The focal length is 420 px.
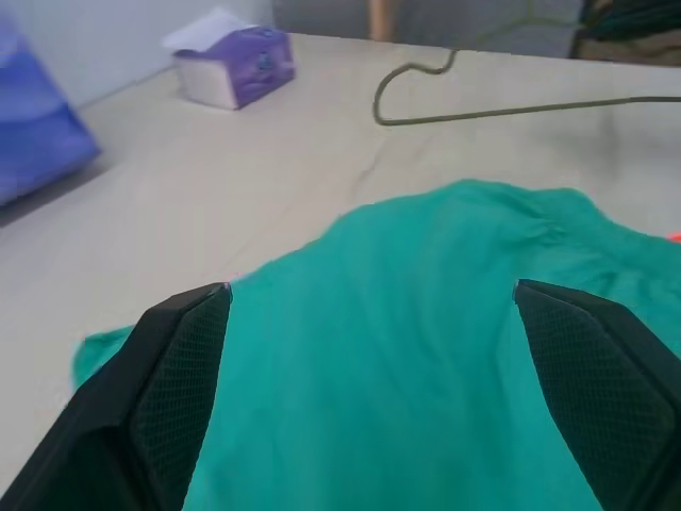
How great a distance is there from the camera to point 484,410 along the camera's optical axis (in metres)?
0.196

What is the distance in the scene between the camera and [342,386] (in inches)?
8.40

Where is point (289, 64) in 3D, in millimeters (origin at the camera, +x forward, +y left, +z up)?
(572, 68, 266)

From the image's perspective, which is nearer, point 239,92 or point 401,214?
point 401,214

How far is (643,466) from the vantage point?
0.062 metres

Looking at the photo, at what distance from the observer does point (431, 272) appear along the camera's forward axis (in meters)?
0.258

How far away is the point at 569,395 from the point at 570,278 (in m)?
0.193

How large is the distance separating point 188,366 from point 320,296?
0.185 metres

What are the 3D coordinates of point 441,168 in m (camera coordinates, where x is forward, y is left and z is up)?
(0.387, -0.094, 0.082)

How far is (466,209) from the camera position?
0.289 metres

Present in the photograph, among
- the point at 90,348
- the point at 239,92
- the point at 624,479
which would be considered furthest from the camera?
the point at 239,92

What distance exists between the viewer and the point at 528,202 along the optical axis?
288 mm

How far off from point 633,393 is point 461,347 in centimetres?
16.3

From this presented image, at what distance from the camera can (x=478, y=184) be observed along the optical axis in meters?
0.309

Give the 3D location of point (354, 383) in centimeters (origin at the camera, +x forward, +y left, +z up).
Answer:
(21.4, -0.8, -6.5)

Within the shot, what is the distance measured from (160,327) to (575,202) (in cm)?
28.4

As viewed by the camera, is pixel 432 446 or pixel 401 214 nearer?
pixel 432 446

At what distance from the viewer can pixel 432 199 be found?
31.0 centimetres

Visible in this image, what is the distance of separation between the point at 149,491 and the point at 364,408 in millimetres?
151

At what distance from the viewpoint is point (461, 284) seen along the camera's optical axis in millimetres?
252

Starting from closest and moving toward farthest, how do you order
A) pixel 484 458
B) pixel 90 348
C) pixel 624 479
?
pixel 624 479, pixel 484 458, pixel 90 348

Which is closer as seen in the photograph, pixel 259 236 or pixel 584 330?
pixel 584 330
